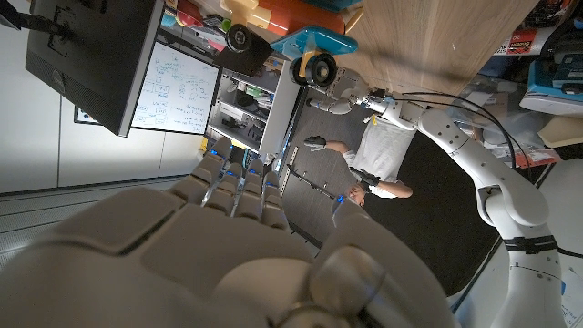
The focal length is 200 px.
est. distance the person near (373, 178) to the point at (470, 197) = 0.92 metres
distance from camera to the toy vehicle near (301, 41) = 0.39 metres
